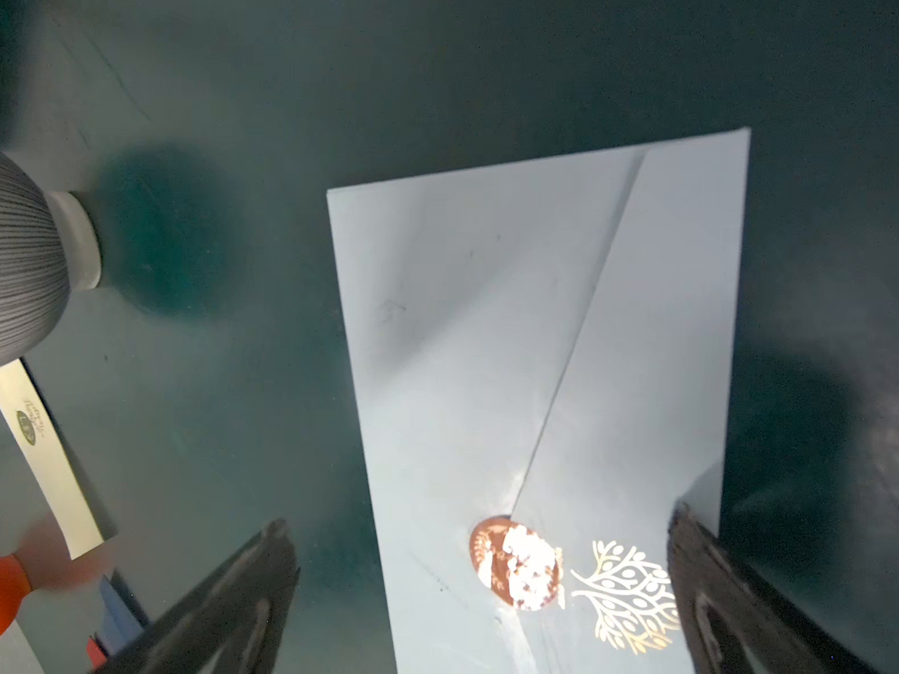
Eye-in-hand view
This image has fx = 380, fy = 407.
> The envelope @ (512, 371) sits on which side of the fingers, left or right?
Right.
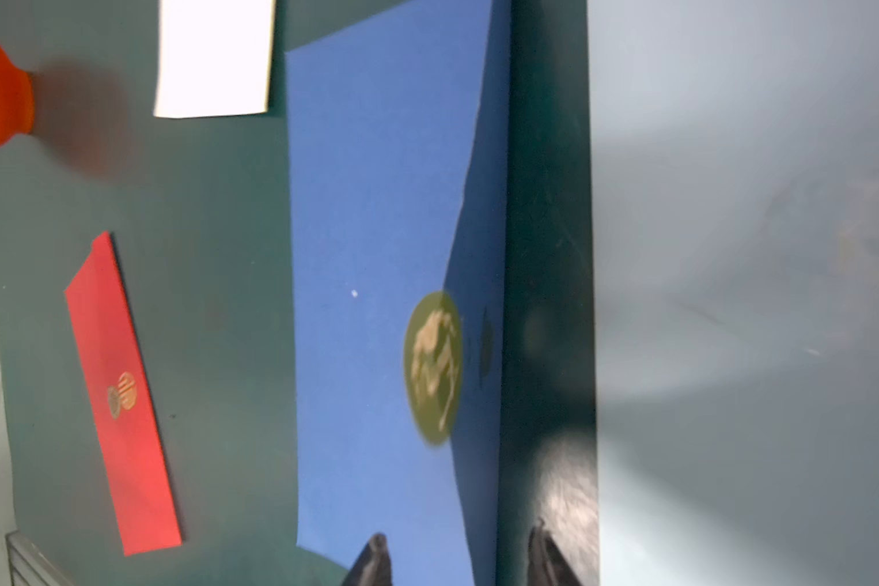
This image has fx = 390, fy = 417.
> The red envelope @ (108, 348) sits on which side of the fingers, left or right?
Left.
